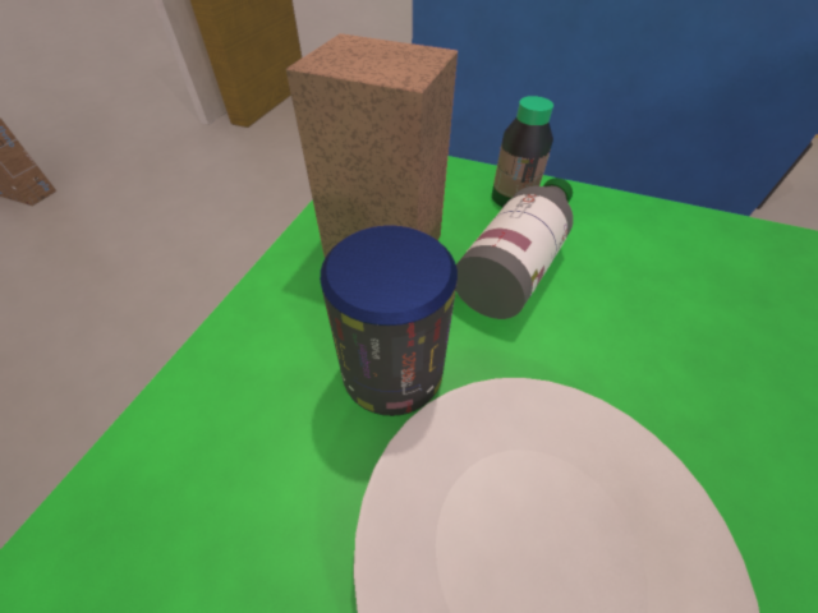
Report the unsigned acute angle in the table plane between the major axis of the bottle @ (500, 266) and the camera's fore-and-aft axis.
33°
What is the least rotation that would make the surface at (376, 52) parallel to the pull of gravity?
90°
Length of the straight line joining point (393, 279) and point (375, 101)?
117 mm
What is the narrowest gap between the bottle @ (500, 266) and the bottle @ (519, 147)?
9 mm
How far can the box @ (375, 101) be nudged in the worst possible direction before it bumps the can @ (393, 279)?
52 mm
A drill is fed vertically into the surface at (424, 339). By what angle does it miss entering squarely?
90°
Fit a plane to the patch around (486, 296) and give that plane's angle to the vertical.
0°
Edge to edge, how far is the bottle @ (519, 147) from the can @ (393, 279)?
194 mm
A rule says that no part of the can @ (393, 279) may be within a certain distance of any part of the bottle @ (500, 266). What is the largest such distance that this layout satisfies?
49 mm
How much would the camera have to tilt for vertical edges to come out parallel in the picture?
50°
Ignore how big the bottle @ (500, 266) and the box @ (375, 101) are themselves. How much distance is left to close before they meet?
32 mm
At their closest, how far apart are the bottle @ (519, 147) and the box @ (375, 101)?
83 mm
